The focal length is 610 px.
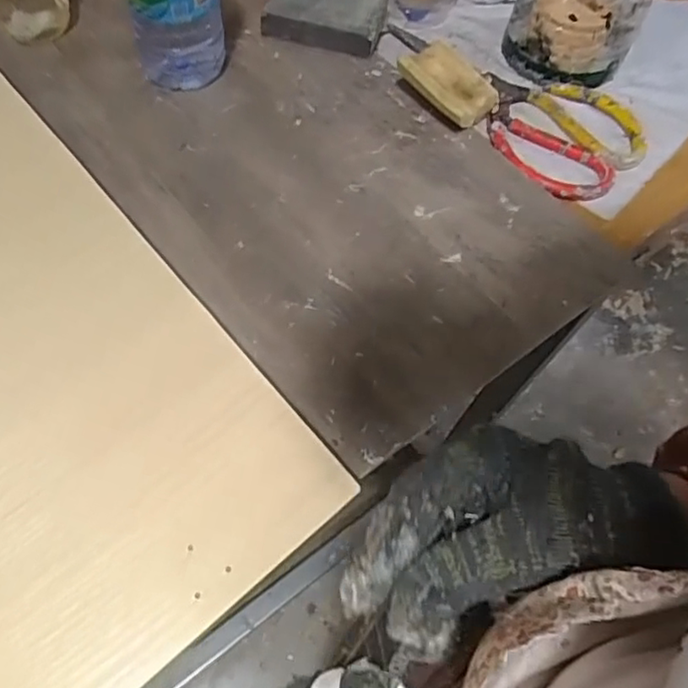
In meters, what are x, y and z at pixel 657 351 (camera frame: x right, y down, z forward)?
(0.687, 0.011, 1.406)

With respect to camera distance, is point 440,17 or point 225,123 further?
point 440,17

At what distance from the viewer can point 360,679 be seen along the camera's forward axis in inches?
9.42

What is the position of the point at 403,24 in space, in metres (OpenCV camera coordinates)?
(0.054, -0.294, 0.538)

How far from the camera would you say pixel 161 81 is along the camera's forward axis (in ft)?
1.49

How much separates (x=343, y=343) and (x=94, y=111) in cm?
27.1

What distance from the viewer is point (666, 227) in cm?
46.2

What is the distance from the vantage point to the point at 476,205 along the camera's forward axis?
0.43 metres

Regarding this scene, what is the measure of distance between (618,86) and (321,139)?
26.6 centimetres

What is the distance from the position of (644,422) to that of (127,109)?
1240 mm

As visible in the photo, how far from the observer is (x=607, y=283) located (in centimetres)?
41.3

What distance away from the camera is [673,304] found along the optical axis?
1451mm

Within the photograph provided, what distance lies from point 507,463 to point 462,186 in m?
0.23

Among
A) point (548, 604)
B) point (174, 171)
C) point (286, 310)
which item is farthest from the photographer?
point (174, 171)

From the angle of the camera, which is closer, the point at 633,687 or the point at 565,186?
the point at 633,687

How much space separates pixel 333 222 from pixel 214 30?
18.3 cm

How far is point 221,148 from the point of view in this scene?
1.435ft

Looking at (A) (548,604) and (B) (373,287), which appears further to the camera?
(B) (373,287)

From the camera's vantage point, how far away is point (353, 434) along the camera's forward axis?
0.35m

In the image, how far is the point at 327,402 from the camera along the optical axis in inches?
14.08

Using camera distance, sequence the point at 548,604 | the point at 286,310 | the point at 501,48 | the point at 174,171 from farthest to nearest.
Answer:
the point at 501,48, the point at 174,171, the point at 286,310, the point at 548,604

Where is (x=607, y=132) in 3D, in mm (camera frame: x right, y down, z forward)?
(210, -171, 489)
